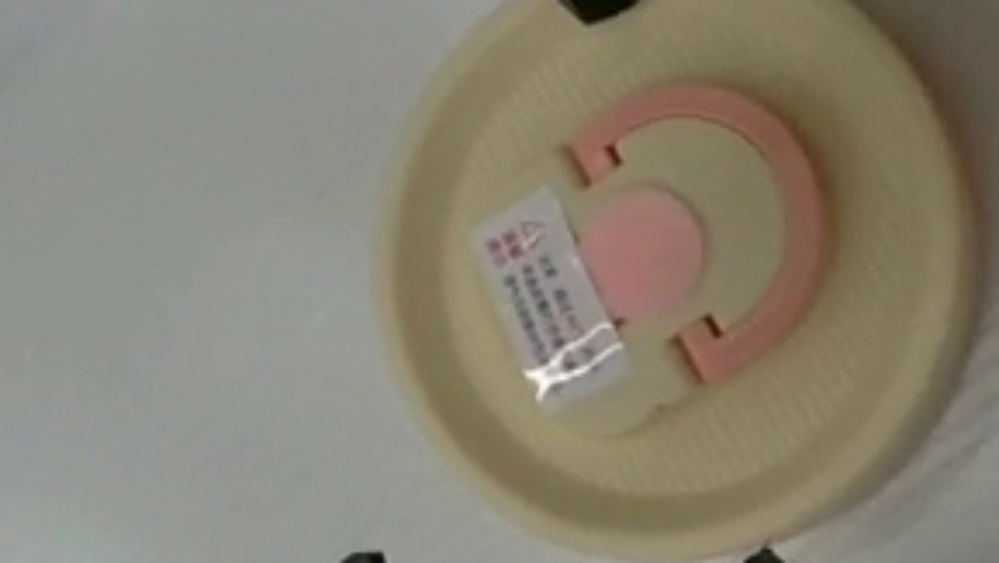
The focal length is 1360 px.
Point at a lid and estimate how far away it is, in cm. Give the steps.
Position in the image: (679, 267)
Opposite edges: (387, 336), (961, 183)
Apparent size = √((961 - 387)² + (336 - 183)²) = 594 px
Real size ≈ 11.1 cm
Depth = focal length × real size / apparent size = 1360 × 11.1 / 594 = 25.4 cm
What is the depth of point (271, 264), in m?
0.302
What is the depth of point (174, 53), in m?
0.314
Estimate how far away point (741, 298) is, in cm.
24.3
